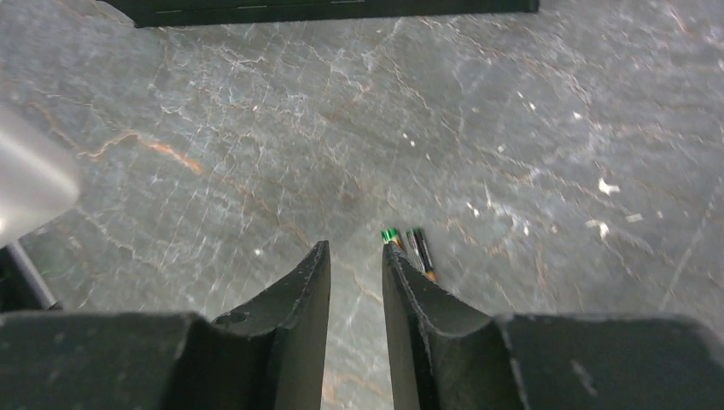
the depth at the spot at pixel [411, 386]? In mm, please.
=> ~66mm
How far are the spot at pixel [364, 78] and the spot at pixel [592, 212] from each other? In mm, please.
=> ~168mm
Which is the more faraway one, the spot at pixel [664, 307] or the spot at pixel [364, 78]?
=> The spot at pixel [364, 78]
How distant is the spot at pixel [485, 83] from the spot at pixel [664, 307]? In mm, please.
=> ~165mm
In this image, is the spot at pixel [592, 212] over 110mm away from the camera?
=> Yep
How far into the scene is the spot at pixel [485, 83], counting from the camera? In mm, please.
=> ~238mm
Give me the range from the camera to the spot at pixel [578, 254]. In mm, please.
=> ~216mm
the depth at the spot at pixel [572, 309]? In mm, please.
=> ~214mm
